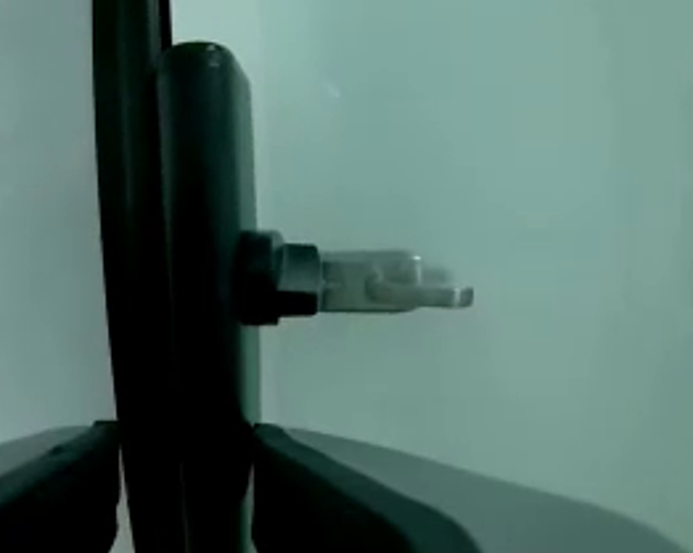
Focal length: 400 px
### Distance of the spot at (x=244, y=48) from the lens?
Depth: 43.8 cm.

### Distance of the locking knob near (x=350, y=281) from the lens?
Depth: 49.9 cm.

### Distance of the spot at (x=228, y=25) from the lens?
Depth: 41.6 cm.

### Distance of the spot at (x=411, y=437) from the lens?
Depth: 54.5 cm.

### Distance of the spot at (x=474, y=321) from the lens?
Depth: 51.5 cm.

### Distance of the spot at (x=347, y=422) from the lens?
Depth: 54.1 cm.

